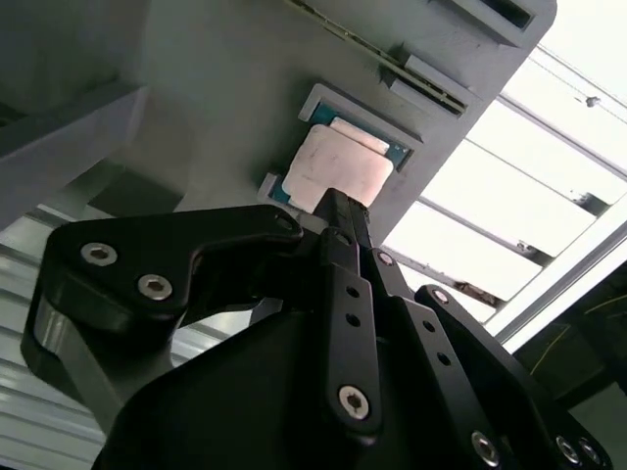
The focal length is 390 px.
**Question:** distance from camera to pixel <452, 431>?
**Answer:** 2.6 in

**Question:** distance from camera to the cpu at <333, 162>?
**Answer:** 7.1 in

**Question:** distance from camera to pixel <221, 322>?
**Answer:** 10.6 in

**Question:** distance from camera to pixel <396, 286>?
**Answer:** 4.6 in

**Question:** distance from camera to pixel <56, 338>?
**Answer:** 2.9 in

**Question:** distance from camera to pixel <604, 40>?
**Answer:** 6.6 in

